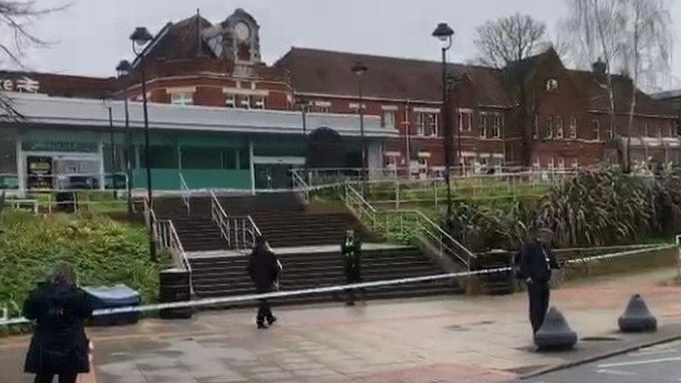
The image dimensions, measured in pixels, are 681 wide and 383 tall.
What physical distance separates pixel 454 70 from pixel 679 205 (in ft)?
150

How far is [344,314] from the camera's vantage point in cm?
1807

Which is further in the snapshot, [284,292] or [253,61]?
[253,61]

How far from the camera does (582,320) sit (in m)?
16.4

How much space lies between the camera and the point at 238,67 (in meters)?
54.9

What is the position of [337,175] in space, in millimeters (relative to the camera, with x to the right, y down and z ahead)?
(-153, -699, 42902)

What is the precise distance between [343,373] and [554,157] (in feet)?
212

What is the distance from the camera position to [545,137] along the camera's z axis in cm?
7220

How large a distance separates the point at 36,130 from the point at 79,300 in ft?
104

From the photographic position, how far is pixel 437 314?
18.1 meters

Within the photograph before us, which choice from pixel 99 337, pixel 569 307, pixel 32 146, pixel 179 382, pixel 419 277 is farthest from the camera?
pixel 32 146

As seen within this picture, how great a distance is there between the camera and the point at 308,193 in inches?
1385

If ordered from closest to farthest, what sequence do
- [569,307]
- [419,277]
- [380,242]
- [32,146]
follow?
[569,307] < [419,277] < [380,242] < [32,146]

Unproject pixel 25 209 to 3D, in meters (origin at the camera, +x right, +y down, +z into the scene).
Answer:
(-8.57, 0.48, 26.52)

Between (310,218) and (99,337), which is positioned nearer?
(99,337)

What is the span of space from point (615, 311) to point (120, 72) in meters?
33.2

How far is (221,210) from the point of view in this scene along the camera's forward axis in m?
28.5

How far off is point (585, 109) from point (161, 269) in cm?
5843

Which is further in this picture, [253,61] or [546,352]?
[253,61]

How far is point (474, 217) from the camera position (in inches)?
1027

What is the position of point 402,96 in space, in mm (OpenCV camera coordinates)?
(4314, -6570, 68306)

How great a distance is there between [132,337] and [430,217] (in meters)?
14.5

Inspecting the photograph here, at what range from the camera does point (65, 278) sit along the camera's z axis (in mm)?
8636
